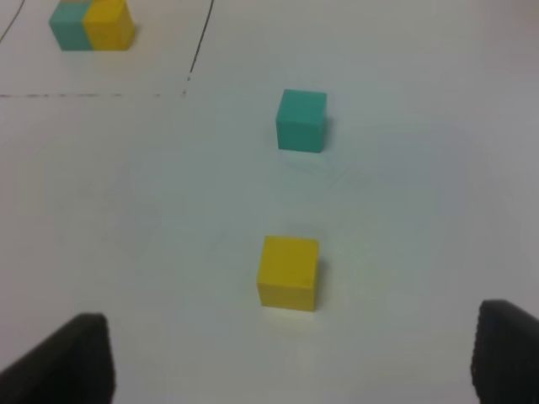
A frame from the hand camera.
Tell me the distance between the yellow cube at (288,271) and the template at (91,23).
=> approximately 34.5 cm
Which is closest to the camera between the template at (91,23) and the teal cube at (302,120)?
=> the teal cube
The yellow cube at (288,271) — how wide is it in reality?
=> approximately 3.7 cm
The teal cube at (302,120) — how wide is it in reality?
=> approximately 4.0 cm
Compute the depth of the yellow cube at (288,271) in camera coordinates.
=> approximately 32.0 cm
